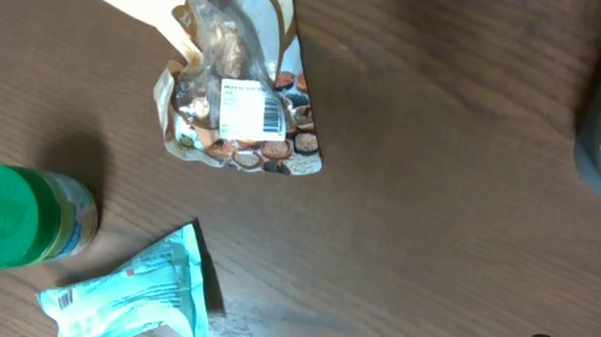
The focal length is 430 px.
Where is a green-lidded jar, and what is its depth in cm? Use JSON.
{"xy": [20, 211], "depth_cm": 25.7}
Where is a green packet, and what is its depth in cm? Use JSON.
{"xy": [119, 304], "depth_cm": 28.7}
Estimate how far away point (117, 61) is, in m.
0.340
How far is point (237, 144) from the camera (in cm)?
30.3
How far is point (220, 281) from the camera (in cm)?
32.8
